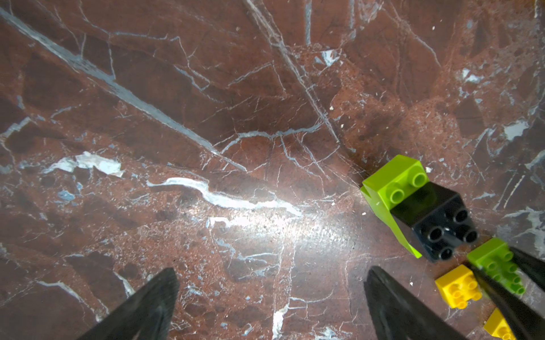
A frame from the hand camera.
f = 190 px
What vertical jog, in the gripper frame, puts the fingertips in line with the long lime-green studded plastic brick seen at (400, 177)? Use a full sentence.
To bring the jaws onto the long lime-green studded plastic brick seen at (400, 177) vertically in the wrist view, the gripper should travel 29 mm up.
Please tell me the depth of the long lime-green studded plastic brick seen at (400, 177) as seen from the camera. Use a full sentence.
The long lime-green studded plastic brick seen at (400, 177) has a depth from the camera of 122 mm.
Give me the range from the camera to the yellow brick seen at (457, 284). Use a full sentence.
Relative to the camera, the yellow brick seen at (457, 284) sits at a depth of 189 mm.
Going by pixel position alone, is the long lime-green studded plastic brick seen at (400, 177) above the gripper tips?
Yes.
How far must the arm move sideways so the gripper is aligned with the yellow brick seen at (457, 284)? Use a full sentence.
The lateral move that lines the hand up with the yellow brick seen at (457, 284) is 183 mm to the right.
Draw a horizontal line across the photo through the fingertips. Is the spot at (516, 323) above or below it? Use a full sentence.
The spot at (516, 323) appears below the fingertips in the photo.
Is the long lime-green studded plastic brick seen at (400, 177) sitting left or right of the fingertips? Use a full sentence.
Aligning the TCP with the long lime-green studded plastic brick seen at (400, 177) requires a shift to the right.
